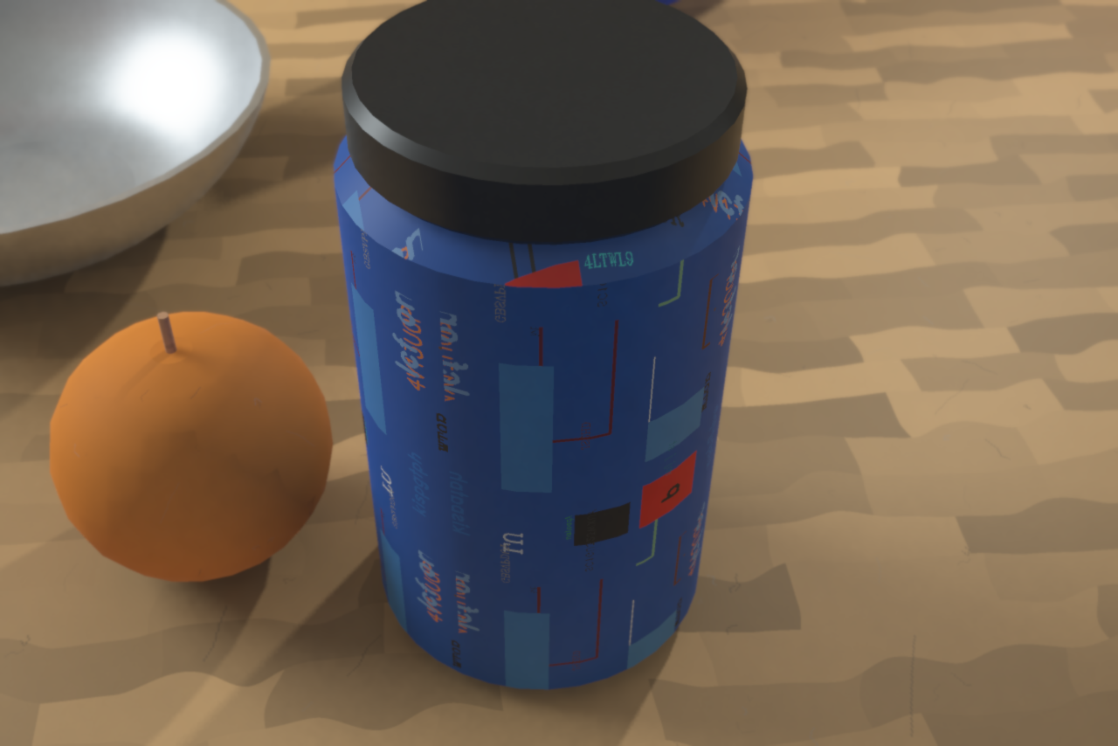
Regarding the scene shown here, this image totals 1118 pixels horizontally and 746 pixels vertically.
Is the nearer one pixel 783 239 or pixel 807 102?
pixel 783 239

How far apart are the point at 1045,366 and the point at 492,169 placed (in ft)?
0.794

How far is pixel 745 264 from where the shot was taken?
417mm

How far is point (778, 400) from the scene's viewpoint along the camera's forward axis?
367 mm

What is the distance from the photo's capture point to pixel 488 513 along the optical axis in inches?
9.71

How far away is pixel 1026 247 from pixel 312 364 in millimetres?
242

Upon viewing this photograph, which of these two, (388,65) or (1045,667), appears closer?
(388,65)

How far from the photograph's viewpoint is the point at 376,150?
210 mm

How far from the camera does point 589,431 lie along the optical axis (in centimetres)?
23.2

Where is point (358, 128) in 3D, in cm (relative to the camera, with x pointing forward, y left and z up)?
(21.3, 3.4, 4.1)

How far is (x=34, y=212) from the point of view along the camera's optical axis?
42.5 centimetres

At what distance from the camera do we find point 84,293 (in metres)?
0.399

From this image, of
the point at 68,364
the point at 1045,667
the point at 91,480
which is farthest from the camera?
the point at 68,364

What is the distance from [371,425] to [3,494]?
134 millimetres

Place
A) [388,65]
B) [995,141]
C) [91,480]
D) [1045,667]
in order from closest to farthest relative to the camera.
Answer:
[388,65], [91,480], [1045,667], [995,141]

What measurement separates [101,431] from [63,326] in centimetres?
12.5

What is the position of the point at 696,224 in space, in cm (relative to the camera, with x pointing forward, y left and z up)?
(21.7, -2.4, 2.6)

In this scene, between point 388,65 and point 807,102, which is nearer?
point 388,65

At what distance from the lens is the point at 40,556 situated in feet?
1.045

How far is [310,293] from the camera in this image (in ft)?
1.316

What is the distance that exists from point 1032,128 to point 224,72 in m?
0.306

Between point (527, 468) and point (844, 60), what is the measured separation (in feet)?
1.141

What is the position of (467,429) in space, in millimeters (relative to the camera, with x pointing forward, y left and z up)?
(233, 17, -10)
